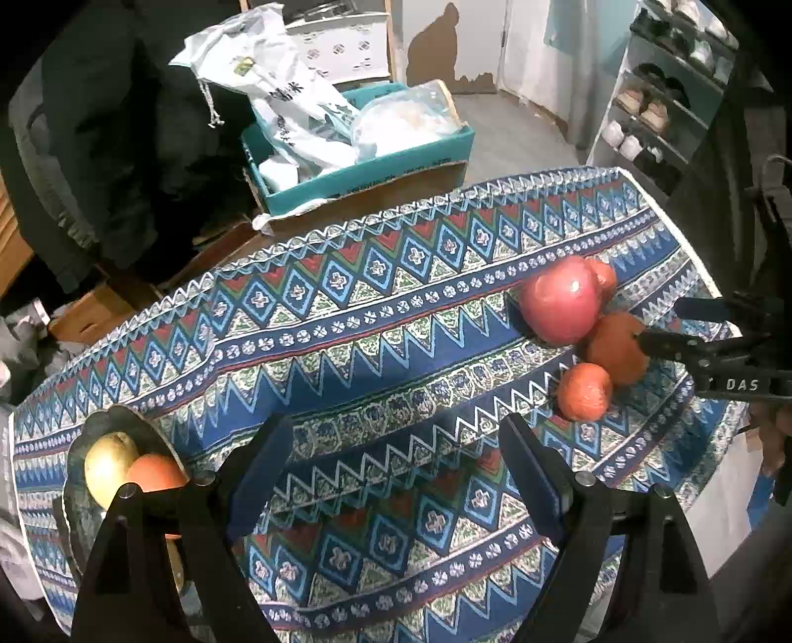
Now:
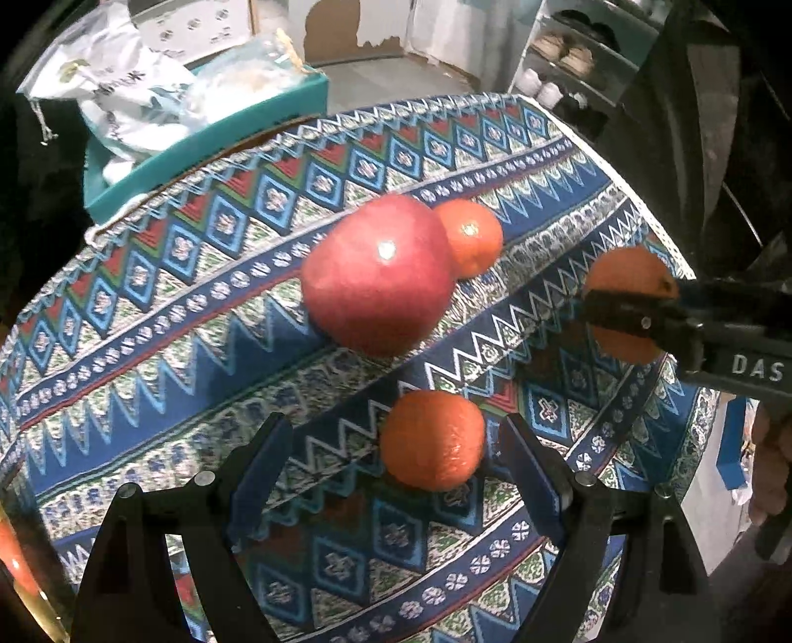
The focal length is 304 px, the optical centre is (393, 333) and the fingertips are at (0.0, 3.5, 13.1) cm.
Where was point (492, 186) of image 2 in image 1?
[605, 246]
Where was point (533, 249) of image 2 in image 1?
[628, 293]
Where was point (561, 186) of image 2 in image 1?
[646, 248]
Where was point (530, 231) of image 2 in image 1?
[627, 281]
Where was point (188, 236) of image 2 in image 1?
[420, 248]
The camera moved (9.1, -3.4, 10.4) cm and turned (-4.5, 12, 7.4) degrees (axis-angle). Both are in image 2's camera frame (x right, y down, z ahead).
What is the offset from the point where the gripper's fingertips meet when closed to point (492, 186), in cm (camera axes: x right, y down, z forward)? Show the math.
Match in image 1: (605, 246)
Lens distortion: too large to triangulate
Depth by eye ≈ 22.1 cm
Right of the camera ≈ 8.2 cm
Down from the camera ≈ -12.2 cm
Offset = (right, down, depth) - fingertips = (8.2, -12.2, 22.1) - (0.0, 3.5, 13.1) = (8.2, -15.7, 9.0) cm
Between the fingers? no
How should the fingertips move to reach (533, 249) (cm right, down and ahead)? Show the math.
Match in image 1: (628, 293)
Lens distortion: too large to triangulate
Depth by eye ≈ 20.5 cm
Right of the camera ≈ 10.5 cm
Down from the camera ≈ -6.3 cm
Offset = (right, down, depth) - fingertips = (10.5, -6.3, 20.5) - (0.0, 3.5, 13.1) = (10.5, -9.8, 7.4) cm
Between the fingers? no
